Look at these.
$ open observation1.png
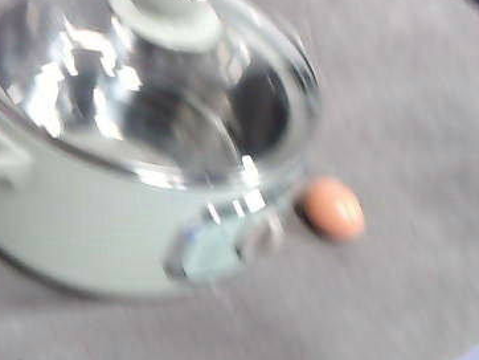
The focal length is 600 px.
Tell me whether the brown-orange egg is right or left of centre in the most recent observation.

right

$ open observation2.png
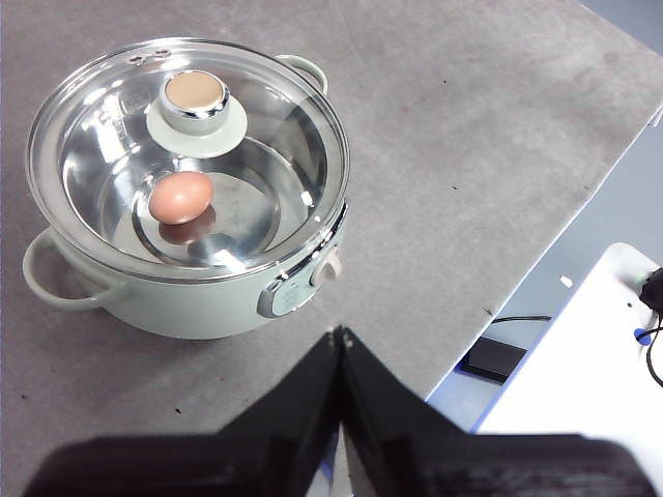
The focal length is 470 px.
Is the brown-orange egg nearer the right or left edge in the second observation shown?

left

